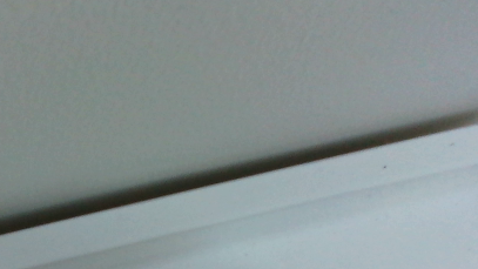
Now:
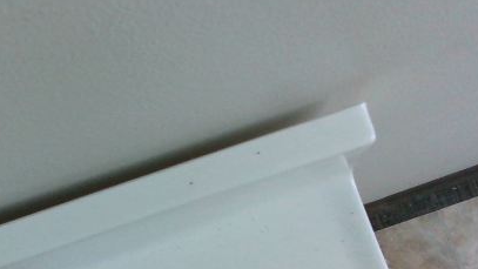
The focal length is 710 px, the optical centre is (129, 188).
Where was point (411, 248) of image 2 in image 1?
out of view
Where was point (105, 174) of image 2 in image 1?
[290, 154]
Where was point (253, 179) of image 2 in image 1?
[437, 172]
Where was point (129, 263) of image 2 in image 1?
[286, 245]
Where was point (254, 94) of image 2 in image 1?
[467, 89]
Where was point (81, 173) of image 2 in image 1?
[276, 150]
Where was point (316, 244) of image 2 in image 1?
[469, 245]
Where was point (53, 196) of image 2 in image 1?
[233, 172]
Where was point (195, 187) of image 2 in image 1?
[382, 174]
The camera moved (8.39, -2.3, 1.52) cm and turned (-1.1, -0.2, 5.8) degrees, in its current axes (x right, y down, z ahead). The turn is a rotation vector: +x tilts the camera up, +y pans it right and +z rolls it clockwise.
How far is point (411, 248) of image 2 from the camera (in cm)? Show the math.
In image 1: out of view, so can't triangulate
Estimated depth ≈ 134.1 cm
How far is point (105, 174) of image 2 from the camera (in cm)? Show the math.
In image 1: (290, 154)
Lens distortion: small
Without the rotation = (290, 154) rotated by (1.1, 0.2, -5.8) degrees = (288, 124)
Parallax in x = 288 − 105 = 183 px
Pixels from centre = 288 − 129 = 159 px
Depth = (focal length × move right − pixels from centre × move ahead) / parallax = (710 × 8.39 − 159 × 1.52) / 183 = (5956.9 − 241.68) / 183 = 5715.22 / 183 = 31.2 cm
